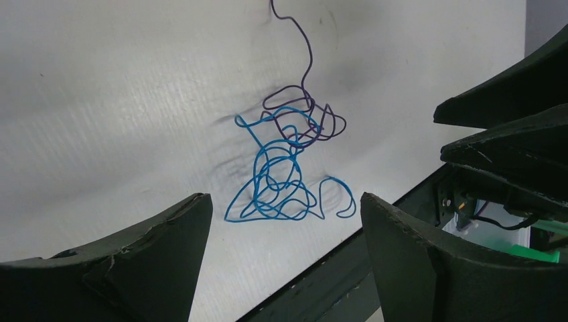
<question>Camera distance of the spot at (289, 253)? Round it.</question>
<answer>Seen from the camera, the spot at (289, 253) lies at a depth of 30 cm.</answer>
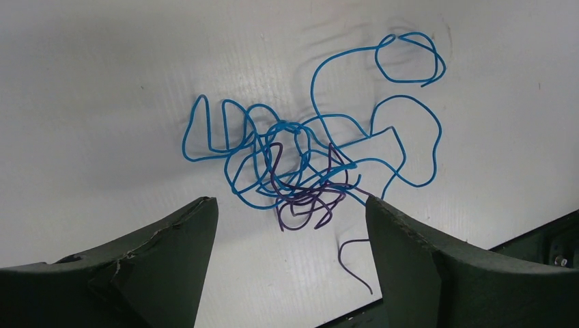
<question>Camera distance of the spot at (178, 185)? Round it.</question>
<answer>Seen from the camera, the spot at (178, 185) lies at a depth of 21 cm.</answer>
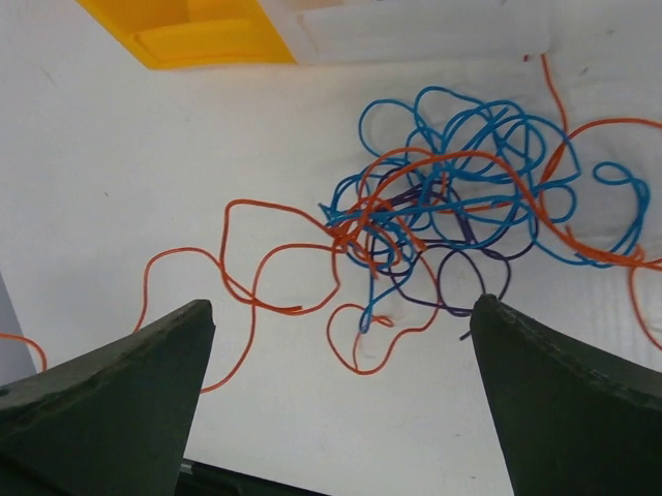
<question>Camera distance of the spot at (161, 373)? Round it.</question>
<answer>Seen from the camera, the spot at (161, 373) lies at a depth of 11 cm.</answer>
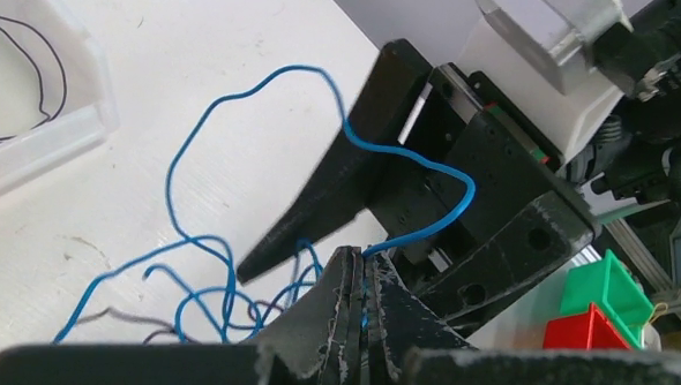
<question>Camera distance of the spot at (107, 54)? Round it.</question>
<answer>Seen from the camera, the spot at (107, 54) lies at a depth of 46 cm.</answer>
